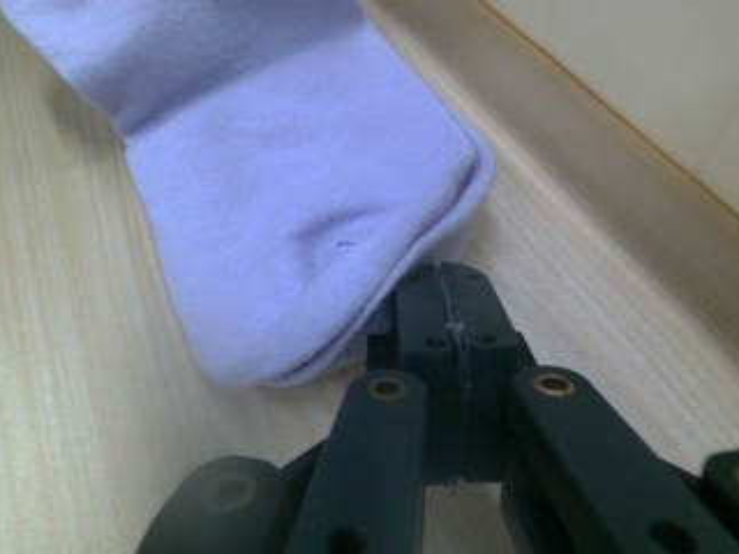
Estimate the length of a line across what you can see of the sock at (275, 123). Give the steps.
Physical size: about 7.8 cm
Edges: (141, 198), (395, 57)
Apparent size = sqrt((395 - 141)^2 + (198 - 57)^2) = 291 px
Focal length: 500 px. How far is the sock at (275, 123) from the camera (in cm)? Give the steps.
Distance from the camera = focal length * physical size / apparent size = 500 * 7.8 / 291 = 13.4 cm
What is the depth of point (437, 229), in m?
0.09
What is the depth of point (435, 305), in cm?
7.9
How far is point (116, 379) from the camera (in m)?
0.12
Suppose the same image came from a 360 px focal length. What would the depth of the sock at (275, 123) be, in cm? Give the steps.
Distance from the camera = focal length * physical size / apparent size = 360 * 7.8 / 291 = 9.6 cm
